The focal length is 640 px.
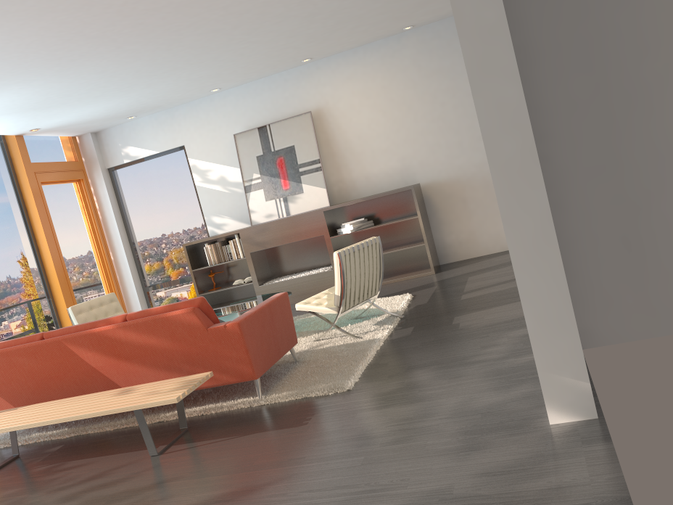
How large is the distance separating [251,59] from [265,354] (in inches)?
174

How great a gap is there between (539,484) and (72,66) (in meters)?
5.70

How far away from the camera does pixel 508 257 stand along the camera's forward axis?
26.4 feet

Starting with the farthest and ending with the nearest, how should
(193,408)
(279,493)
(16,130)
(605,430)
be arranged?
(16,130) > (193,408) > (279,493) > (605,430)

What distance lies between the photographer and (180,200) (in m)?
9.85

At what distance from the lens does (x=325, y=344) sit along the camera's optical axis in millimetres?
5730

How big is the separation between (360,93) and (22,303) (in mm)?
5266

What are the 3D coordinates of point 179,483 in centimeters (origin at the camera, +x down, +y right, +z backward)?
(127, -86, -354)

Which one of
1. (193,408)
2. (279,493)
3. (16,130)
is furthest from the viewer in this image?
(16,130)

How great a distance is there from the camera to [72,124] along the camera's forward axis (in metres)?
8.91

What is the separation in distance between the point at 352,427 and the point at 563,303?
1.43 metres

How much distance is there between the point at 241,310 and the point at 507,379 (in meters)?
3.05

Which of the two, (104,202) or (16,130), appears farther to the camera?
(104,202)

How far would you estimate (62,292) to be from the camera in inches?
349

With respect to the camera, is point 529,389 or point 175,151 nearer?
point 529,389

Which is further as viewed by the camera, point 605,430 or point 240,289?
point 240,289

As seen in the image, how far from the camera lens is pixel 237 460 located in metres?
3.65

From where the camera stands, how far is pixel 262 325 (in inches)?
189

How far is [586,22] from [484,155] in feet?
15.8

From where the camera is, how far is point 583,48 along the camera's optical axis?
3.71 meters

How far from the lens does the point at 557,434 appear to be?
2940 mm

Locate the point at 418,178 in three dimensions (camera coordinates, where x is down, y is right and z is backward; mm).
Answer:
(-1015, 1113, -8763)

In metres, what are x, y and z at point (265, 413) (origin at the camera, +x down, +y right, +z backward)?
(1.09, -0.48, -4.37)
